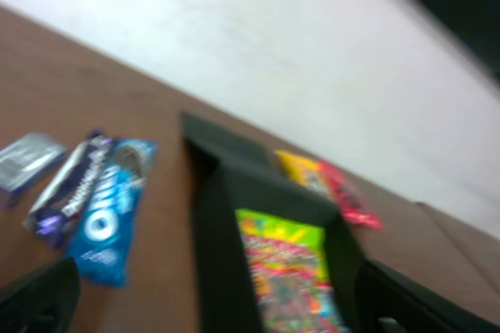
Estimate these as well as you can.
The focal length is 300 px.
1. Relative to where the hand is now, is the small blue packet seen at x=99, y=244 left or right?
left
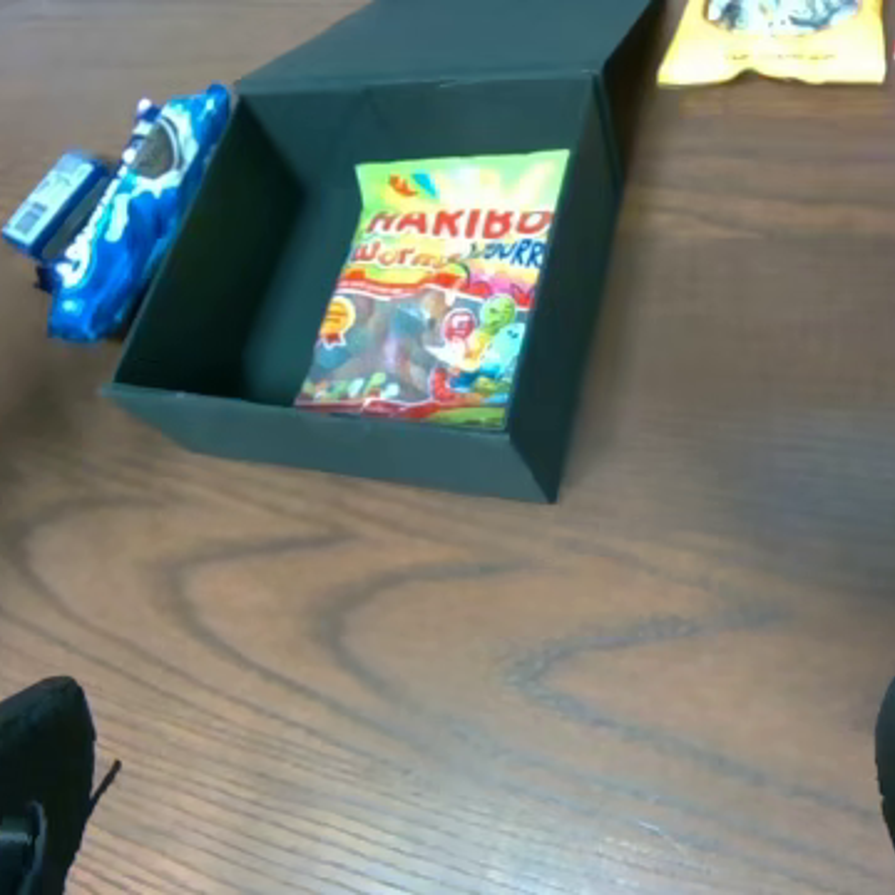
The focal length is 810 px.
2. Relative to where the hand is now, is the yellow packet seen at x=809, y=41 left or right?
right
